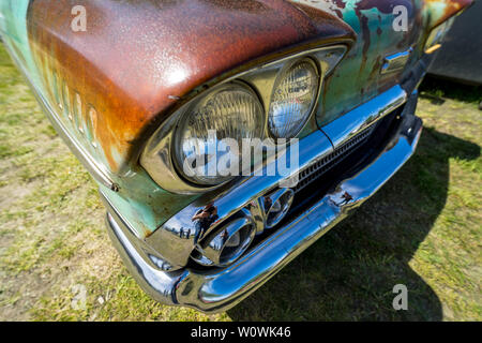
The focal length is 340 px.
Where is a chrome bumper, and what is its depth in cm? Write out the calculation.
Position in the image: (275, 244)
Endpoints: (149, 294), (419, 137)
Size in pixels = sqrt((419 - 149)^2 + (294 - 137)^2) = 312 px
Actual size ≈ 62.6 cm
Depth = focal length * actual size / size in pixels = 340 * 62.6 / 312 = 68.2 cm
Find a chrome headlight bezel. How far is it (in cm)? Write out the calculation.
Position in the image: (260, 87)
Endpoints: (147, 170), (346, 46)
Size in pixels = sqrt((346 - 147)^2 + (170 - 46)^2) = 234 px
Actual size ≈ 33.6 cm
Depth = focal length * actual size / size in pixels = 340 * 33.6 / 234 = 48.8 cm
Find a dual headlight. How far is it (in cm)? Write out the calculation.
Position in the image: (237, 122)
Endpoints: (151, 176), (344, 51)
Size in pixels = sqrt((344 - 151)^2 + (176 - 51)^2) = 230 px
Actual size ≈ 34.3 cm
Depth = focal length * actual size / size in pixels = 340 * 34.3 / 230 = 50.7 cm
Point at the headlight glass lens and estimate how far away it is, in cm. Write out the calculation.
Position in the image: (216, 132)
Endpoints: (187, 178), (247, 88)
Size in pixels = sqrt((247 - 187)^2 + (178 - 88)^2) = 108 px
Actual size ≈ 15.8 cm
Depth = focal length * actual size / size in pixels = 340 * 15.8 / 108 = 49.7 cm
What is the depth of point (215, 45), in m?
0.44
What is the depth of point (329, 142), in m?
0.70
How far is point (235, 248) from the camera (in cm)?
63.6
